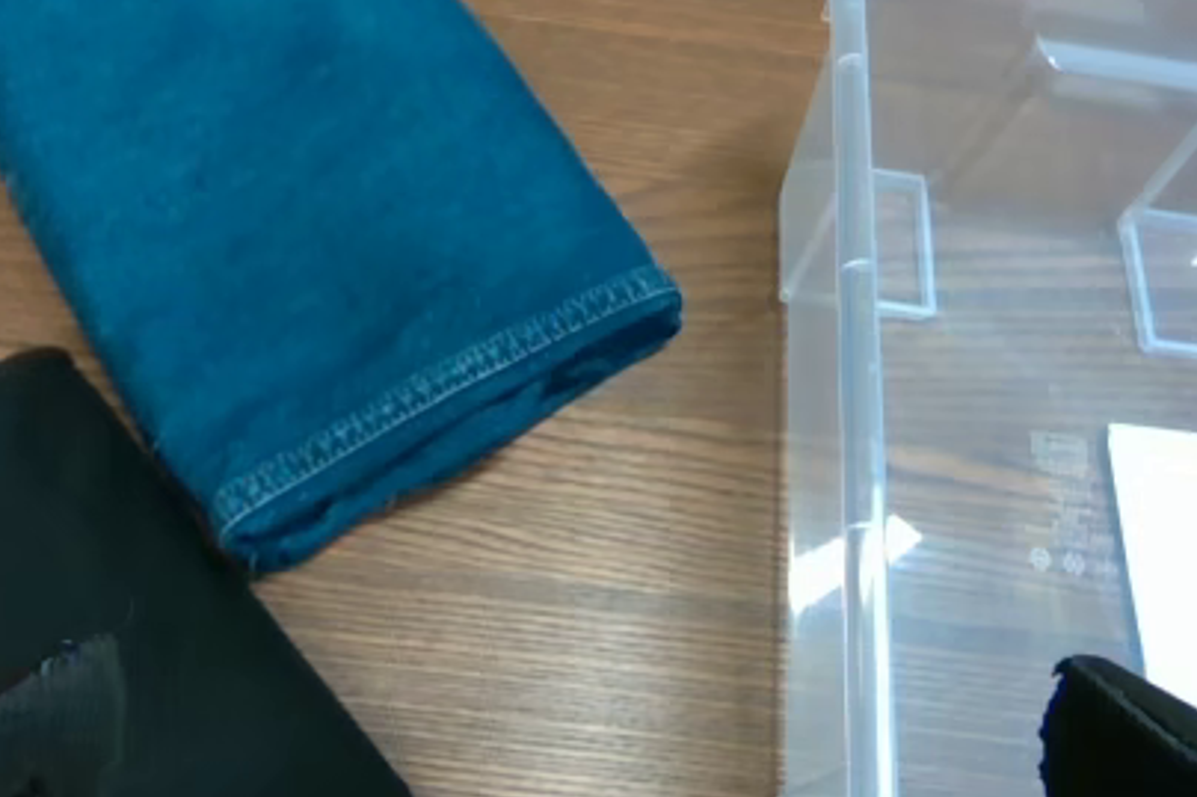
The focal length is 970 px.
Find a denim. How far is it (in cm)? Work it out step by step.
Position in the image: (359, 277)
Opposite edges: (62, 286), (480, 27)
Apparent span = sqrt((480 - 62)**2 + (286 - 27)**2) = 492 px
Real span ~ 19.1 cm
Distance from the camera = focal length * real span / apparent span = 970 * 19.1 / 492 = 37.7 cm
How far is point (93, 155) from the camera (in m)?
0.36
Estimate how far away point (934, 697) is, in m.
0.36
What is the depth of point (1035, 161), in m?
0.43
